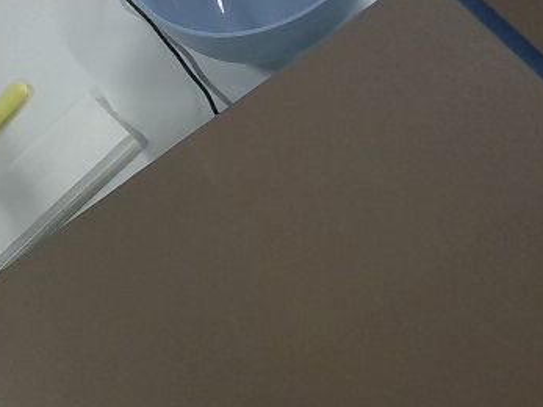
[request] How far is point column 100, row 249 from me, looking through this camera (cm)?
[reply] Maybe 46.4 centimetres.
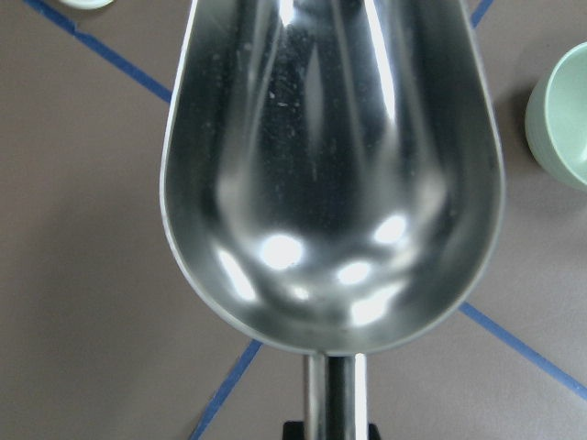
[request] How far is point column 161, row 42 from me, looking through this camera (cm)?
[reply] Maybe 35.0 centimetres.
